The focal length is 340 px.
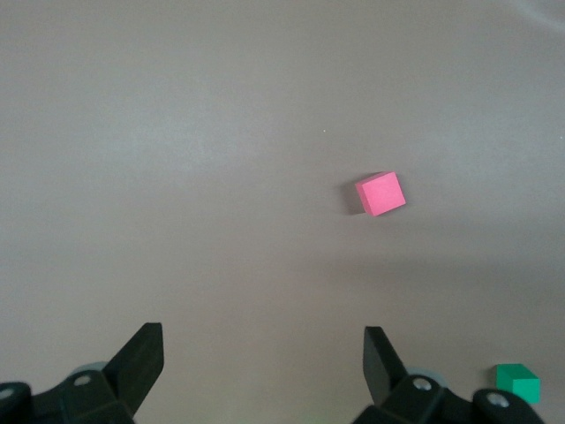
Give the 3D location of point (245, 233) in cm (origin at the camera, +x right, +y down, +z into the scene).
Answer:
(-7.4, 3.4, 64.8)

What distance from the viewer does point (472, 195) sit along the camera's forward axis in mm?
634

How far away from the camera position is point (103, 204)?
64.4 cm

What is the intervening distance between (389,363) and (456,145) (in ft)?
1.978

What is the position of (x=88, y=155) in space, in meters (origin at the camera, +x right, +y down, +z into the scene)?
(-0.366, -0.113, 0.632)

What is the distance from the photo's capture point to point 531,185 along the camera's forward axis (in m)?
0.630

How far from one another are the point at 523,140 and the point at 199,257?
0.639m

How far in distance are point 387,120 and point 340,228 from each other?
0.703 feet

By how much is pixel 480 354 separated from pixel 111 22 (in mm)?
934

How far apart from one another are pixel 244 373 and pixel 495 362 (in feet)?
1.647

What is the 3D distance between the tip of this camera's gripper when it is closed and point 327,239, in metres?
0.492

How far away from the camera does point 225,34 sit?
60.3cm

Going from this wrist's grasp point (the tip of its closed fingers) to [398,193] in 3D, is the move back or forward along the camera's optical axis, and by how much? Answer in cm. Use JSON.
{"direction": "forward", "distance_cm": 41.5}

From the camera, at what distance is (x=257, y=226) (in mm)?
646

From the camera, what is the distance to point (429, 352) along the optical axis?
67.4 cm

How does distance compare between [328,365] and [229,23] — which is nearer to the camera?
[229,23]

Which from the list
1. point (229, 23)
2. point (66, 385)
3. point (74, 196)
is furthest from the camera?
point (74, 196)

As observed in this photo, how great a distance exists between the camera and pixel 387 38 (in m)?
0.600

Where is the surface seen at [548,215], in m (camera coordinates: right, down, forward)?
(0.495, -0.001, 0.636)

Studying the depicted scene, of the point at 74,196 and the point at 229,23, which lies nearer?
the point at 229,23

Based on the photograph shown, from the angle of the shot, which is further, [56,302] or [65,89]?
[56,302]

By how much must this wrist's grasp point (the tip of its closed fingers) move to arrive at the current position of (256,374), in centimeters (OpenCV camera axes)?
(-4.7, 25.7, 51.9)

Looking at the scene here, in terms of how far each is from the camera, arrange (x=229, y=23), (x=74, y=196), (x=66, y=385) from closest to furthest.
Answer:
(x=66, y=385), (x=229, y=23), (x=74, y=196)

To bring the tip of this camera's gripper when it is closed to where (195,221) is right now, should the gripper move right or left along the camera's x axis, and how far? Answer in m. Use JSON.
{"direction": "left", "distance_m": 0.159}

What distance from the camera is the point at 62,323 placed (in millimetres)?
675

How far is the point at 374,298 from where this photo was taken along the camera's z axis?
66.1 centimetres

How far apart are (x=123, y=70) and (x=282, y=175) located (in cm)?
34.3
